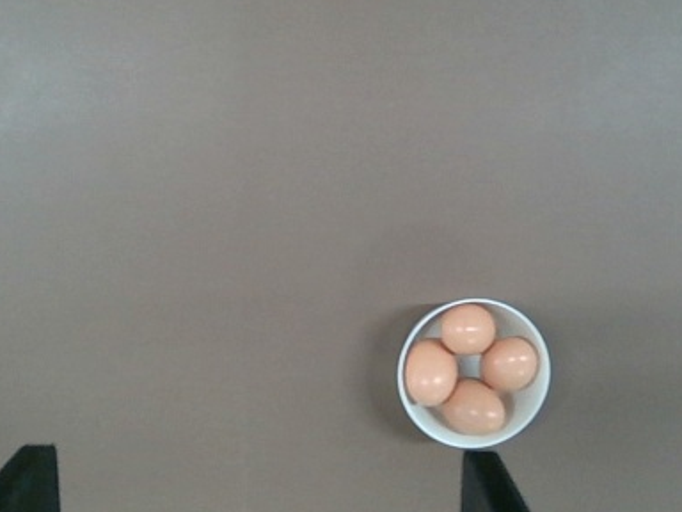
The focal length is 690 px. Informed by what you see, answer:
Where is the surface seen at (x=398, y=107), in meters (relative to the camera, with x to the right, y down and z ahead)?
(0.047, -0.122, 0.560)

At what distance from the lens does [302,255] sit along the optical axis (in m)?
0.569

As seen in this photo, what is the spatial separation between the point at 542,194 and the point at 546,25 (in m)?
0.139

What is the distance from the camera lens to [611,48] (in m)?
0.566

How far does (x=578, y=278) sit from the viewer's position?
58.9cm

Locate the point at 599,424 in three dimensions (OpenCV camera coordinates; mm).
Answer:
(221, 143, 606)

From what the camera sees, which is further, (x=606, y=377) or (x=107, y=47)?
(x=606, y=377)

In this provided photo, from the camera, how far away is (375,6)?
54.8 centimetres

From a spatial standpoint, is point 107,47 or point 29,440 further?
point 29,440

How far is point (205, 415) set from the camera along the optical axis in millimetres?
581

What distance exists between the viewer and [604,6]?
1.842ft

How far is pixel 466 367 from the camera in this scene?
573 millimetres

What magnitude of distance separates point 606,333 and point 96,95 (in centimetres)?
46.9

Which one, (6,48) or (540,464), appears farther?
(540,464)

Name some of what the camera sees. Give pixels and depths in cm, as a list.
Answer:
- round white bowl (533, 406): 55.3 cm

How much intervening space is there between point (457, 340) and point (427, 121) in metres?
0.178

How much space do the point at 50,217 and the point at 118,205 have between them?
0.184 ft

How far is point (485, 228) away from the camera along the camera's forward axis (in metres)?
0.578
